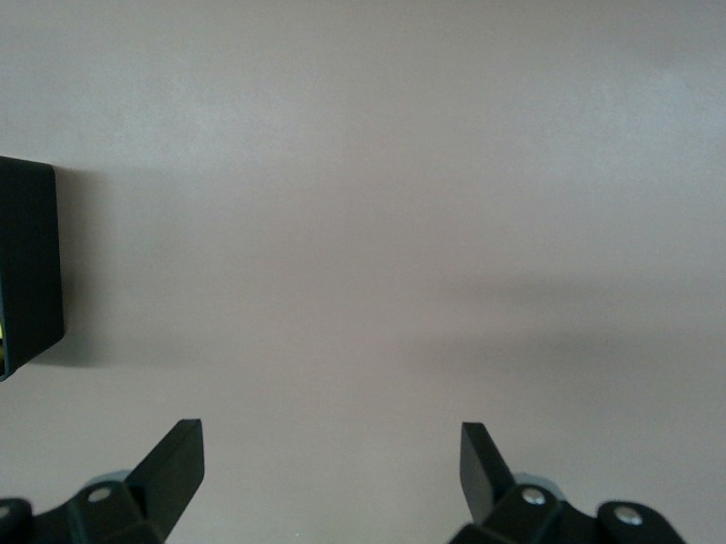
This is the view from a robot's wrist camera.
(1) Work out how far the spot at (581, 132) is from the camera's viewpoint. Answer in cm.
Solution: Roughly 50.6 cm from the viewpoint.
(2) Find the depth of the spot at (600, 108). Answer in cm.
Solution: Close to 50.1 cm.
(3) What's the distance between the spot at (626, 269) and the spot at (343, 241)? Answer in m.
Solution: I get 0.349 m.
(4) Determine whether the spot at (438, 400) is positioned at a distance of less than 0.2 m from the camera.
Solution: no
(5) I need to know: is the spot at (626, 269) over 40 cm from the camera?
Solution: yes
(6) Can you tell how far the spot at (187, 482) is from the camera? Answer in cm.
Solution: Looks like 13.8 cm.
